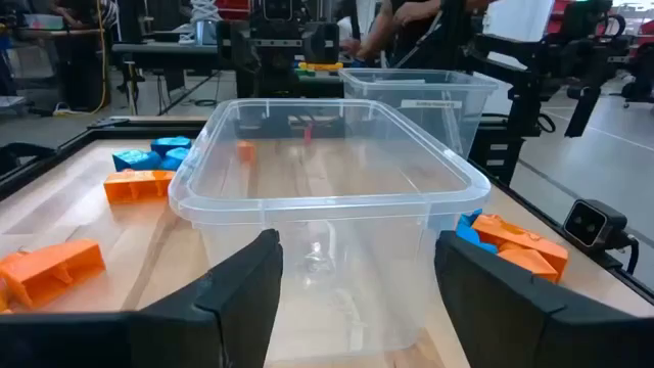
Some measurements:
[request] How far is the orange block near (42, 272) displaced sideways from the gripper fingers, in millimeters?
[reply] Roughly 259 mm left.
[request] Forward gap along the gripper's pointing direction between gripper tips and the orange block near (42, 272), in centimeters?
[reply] I'd say 14.4 cm.
